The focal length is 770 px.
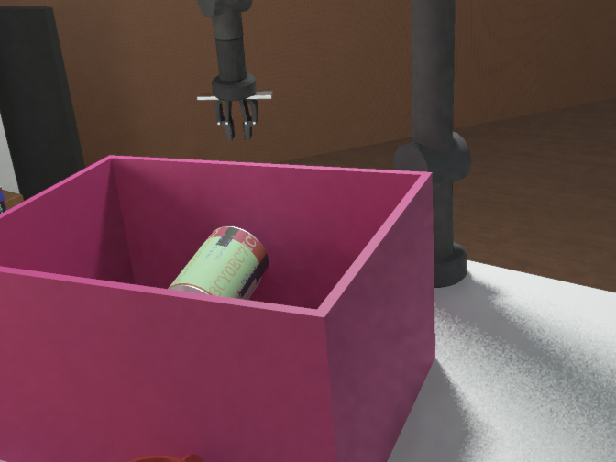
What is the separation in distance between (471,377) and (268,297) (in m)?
0.25

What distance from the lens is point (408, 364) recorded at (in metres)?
0.77

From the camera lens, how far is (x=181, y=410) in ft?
2.08

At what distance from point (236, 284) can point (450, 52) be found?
38.4 cm

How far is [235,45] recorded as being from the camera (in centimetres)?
131.3

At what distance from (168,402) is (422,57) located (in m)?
0.51

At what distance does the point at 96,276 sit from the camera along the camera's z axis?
92.3 cm

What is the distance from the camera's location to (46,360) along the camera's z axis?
0.68 meters

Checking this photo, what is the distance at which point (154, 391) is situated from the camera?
63.7cm

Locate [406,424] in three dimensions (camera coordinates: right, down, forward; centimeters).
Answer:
(9.7, 19.2, 77.2)

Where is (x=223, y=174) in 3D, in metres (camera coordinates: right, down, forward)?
(-0.096, -0.064, 0.877)

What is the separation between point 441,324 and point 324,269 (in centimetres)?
17.1

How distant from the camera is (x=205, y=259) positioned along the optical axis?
78.6cm

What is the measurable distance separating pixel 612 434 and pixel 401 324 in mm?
222

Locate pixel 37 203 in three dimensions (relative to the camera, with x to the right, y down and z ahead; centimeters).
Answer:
(-29.0, -2.9, 81.8)

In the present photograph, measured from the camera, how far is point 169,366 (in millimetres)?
618

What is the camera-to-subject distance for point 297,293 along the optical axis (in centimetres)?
90.5
